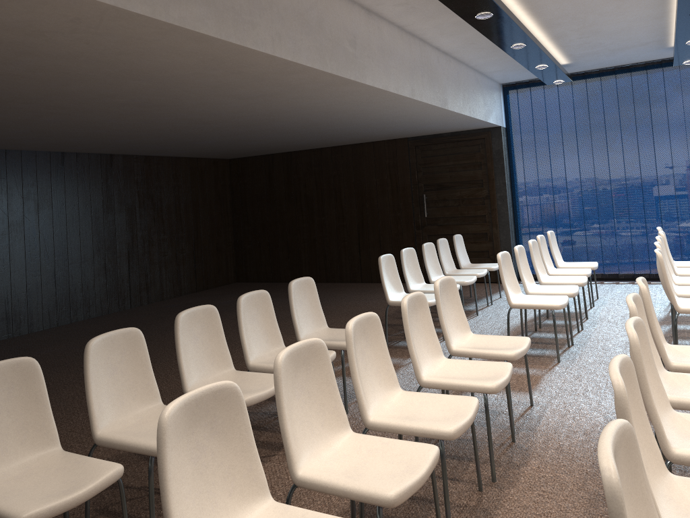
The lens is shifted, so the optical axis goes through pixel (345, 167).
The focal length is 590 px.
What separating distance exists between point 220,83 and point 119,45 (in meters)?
1.29

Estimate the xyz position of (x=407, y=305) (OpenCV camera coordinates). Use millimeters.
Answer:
(352, 780, 3335)

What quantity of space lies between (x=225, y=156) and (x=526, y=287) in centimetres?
704

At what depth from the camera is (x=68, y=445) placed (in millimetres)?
3883

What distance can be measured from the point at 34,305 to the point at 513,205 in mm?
7131

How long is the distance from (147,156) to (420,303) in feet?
24.7

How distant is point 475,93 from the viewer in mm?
8139

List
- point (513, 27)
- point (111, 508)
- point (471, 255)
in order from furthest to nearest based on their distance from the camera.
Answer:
point (471, 255) → point (513, 27) → point (111, 508)

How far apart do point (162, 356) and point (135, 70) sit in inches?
133

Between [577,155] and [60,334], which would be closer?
[60,334]

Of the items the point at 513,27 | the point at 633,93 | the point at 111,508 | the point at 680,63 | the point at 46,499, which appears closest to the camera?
the point at 46,499

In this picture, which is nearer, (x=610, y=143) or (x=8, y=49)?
(x=8, y=49)

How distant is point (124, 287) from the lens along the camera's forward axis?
9325 millimetres

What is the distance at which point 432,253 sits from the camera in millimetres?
7156

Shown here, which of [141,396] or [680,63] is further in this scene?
[680,63]

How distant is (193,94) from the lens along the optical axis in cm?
503

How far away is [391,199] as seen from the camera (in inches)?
399

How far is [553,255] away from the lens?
24.0 feet

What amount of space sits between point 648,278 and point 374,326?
276 inches

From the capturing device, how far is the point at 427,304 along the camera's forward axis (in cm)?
361

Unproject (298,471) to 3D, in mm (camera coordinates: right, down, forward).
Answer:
(-172, 1134, 2205)

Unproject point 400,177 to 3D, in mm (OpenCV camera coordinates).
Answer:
(948, 171, 10071)

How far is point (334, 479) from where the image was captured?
2.14 meters
